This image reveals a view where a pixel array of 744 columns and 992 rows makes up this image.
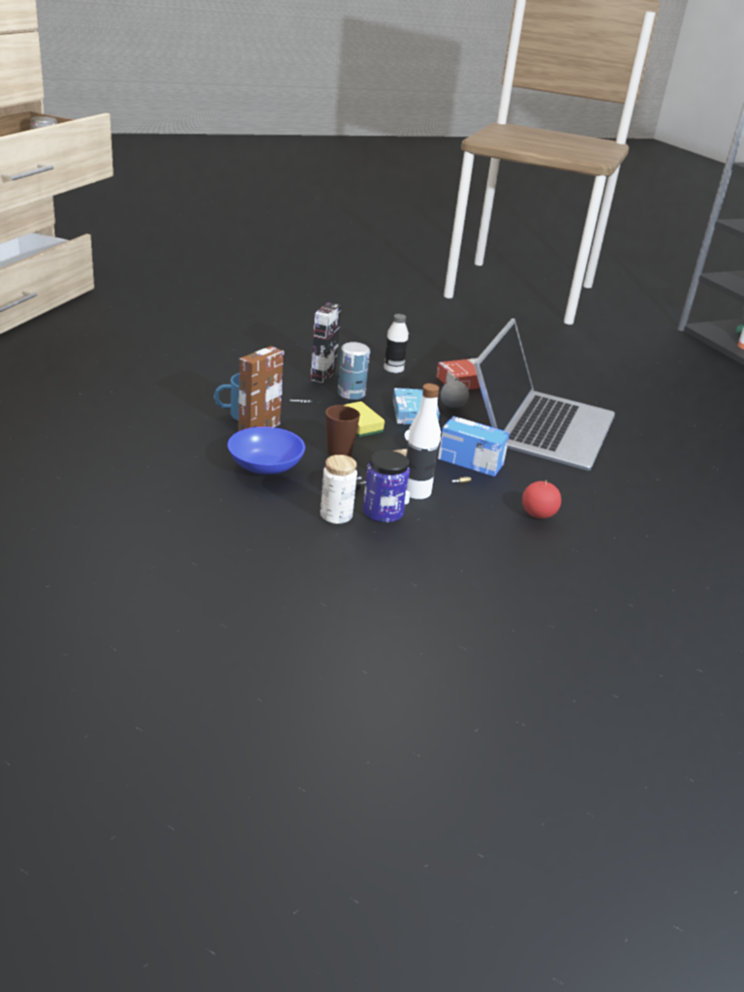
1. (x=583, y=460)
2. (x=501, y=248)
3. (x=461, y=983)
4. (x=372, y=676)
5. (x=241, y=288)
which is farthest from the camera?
(x=501, y=248)

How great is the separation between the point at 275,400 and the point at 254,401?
7.2 cm

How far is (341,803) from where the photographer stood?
1.174 meters

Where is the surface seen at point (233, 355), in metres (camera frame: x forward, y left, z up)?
(2.316, 0.351, 0.358)

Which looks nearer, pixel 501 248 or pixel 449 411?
pixel 449 411

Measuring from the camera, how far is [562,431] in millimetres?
2102

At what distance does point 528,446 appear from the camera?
2028 mm

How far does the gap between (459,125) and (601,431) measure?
3.494 metres

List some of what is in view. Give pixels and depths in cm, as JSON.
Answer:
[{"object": "box", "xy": [260, 388], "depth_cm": 191.8}, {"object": "jar", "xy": [386, 485], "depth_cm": 168.4}]

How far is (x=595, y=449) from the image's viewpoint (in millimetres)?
2043

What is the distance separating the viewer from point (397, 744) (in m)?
1.268

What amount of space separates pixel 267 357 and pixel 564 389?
83.1 cm

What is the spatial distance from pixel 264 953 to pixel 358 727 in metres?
0.354

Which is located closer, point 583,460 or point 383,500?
point 383,500

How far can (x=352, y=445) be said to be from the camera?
191.7cm

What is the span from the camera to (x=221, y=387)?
1.999 meters

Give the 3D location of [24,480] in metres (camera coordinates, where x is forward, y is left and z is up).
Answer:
(1.736, 0.662, 0.029)

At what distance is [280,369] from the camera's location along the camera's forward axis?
1.949 meters
